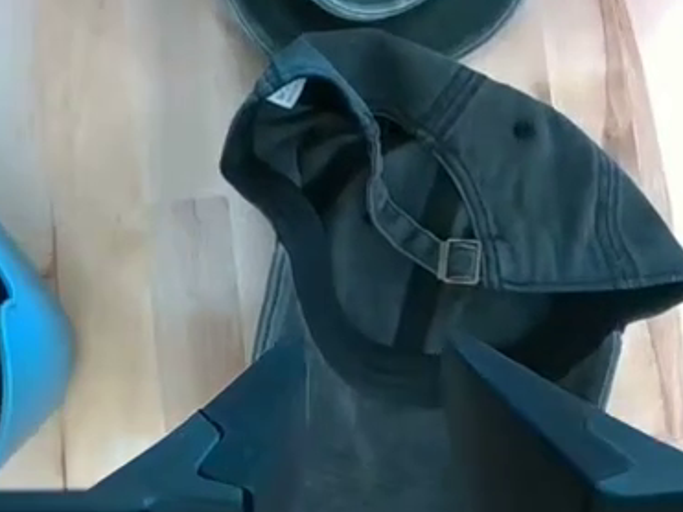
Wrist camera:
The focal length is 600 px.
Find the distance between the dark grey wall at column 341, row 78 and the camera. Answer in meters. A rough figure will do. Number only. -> Can't see any dark grey wall
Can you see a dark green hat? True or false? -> True
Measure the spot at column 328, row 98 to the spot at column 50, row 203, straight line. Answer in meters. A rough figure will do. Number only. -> 0.15
